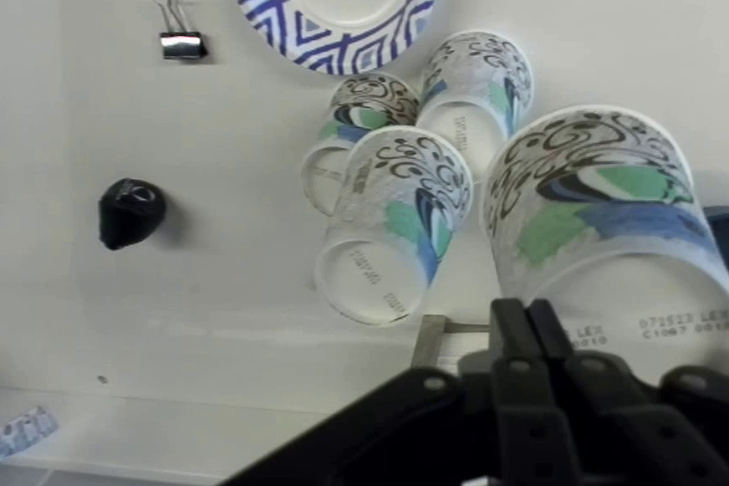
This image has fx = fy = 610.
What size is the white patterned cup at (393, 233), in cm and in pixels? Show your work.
Physical span ≈ 12.6 cm
Endpoints: (365, 323), (425, 132)
Span in pixels = √((425 - 365)² + (323 - 132)²) = 200 px
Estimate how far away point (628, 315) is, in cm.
17.1
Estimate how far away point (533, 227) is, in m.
0.190
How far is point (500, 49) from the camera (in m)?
0.441
